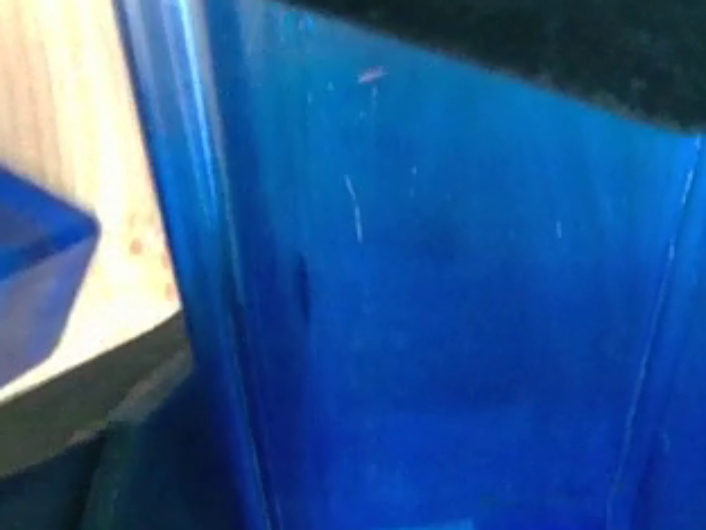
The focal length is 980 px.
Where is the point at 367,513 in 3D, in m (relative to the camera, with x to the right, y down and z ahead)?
(0.002, 0.021, 0.088)

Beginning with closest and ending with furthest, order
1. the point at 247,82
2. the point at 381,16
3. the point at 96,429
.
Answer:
the point at 381,16
the point at 247,82
the point at 96,429

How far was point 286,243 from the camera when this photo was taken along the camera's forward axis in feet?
0.223

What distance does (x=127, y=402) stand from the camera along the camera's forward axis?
0.096 meters

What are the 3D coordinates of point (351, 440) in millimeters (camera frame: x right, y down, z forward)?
(0, 14, 82)

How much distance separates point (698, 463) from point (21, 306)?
27.7cm

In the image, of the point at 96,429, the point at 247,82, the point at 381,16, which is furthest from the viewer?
the point at 96,429

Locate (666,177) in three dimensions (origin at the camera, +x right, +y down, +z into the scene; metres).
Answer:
(0.020, -0.006, 0.061)

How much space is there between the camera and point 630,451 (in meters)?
0.080

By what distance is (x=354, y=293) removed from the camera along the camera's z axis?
7.0 cm

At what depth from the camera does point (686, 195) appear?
0.062 meters

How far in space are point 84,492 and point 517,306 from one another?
3.5 cm

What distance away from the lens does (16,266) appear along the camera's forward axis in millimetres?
314

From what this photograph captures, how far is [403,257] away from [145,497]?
0.120 ft

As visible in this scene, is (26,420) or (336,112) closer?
(336,112)

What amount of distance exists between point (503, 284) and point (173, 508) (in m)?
0.044

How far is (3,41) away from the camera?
0.340m

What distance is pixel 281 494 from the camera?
88mm

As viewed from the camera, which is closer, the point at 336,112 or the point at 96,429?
the point at 336,112

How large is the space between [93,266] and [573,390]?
0.981 feet

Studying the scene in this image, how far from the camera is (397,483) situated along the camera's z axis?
0.085 metres

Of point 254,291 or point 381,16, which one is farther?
point 254,291

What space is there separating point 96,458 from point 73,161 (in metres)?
0.276
